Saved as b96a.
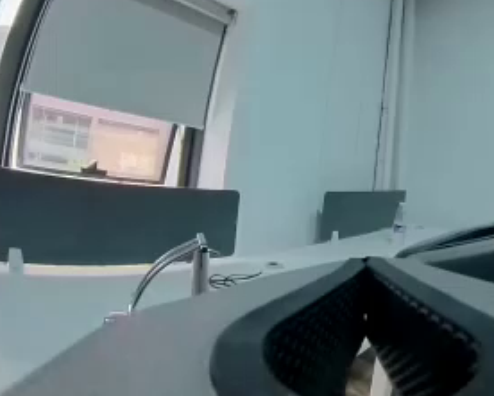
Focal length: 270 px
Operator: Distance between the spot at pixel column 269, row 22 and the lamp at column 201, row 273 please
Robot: Straight line: 106.5 centimetres.
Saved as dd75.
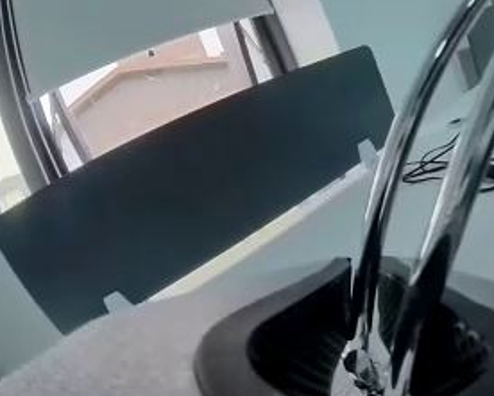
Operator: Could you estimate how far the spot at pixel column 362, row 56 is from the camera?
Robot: Roughly 49.6 centimetres.
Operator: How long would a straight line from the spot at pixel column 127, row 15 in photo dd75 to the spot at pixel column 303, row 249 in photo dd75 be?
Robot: Estimated: 72.1 centimetres.
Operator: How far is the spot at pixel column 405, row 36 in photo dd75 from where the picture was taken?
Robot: 60.8 centimetres from the camera.
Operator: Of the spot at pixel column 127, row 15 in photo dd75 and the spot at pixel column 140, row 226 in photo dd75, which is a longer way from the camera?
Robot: It would be the spot at pixel column 127, row 15 in photo dd75.
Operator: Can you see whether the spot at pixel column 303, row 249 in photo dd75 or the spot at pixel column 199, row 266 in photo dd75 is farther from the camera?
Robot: The spot at pixel column 199, row 266 in photo dd75, by depth.
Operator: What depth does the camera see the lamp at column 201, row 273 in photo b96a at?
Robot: The depth is 48.1 centimetres.
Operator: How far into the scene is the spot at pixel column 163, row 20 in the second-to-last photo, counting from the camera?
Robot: Maybe 103.4 centimetres.
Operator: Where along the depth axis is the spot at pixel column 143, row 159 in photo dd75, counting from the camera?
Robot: Depth: 47.0 centimetres.
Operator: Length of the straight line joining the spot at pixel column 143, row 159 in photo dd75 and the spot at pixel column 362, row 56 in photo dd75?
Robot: I get 47.4 centimetres.
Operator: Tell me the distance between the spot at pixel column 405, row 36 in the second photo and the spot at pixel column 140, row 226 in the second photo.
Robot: roughly 81.9 centimetres
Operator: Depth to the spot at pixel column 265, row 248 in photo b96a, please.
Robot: Roughly 125.6 centimetres.
